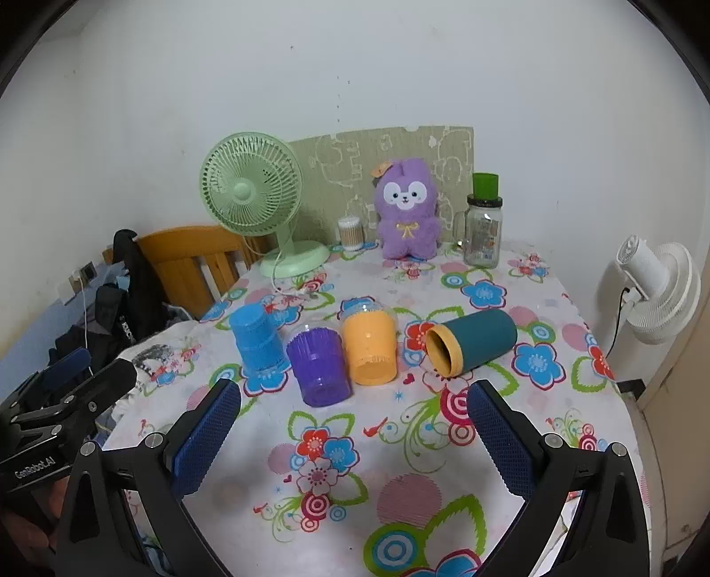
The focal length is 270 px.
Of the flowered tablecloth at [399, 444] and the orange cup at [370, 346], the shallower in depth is the flowered tablecloth.
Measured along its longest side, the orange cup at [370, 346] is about 90 millimeters.
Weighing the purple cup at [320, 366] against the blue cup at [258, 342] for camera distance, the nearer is the purple cup.
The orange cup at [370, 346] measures 61 millimeters across.
